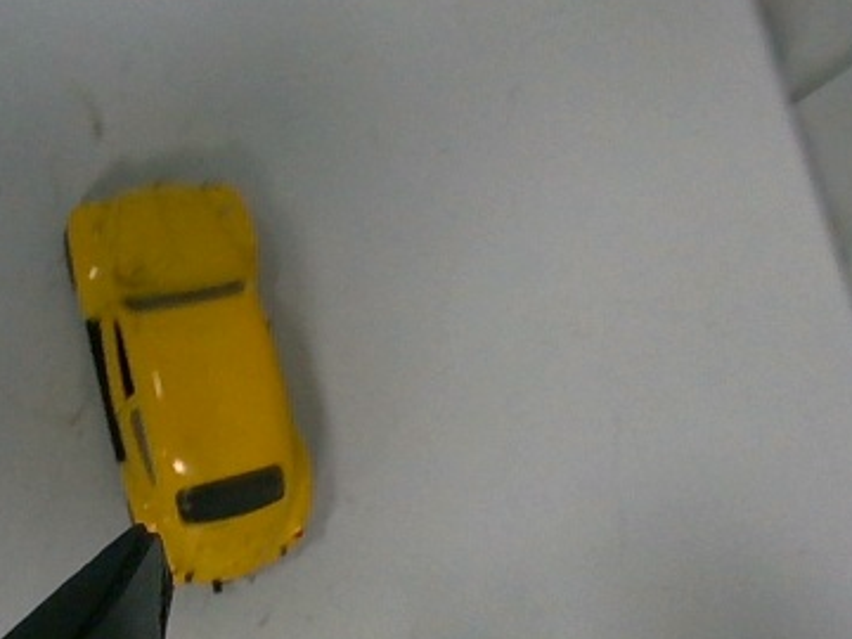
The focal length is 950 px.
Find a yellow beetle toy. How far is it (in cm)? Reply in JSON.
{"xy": [188, 377], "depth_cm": 21.5}
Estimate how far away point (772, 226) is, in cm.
35.8
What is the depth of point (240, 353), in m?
0.221
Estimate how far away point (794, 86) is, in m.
0.357
